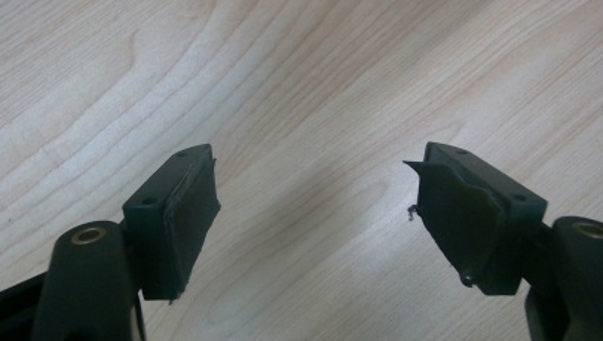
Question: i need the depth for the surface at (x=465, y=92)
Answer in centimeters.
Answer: 16.1 cm.

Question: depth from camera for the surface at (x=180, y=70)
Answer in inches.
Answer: 6.1 in.

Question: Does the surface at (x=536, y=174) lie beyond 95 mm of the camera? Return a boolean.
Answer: True

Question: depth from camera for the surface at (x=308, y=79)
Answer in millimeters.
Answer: 157 mm.

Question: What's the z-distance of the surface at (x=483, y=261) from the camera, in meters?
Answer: 0.078 m.

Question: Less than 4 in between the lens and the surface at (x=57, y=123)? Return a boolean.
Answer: False

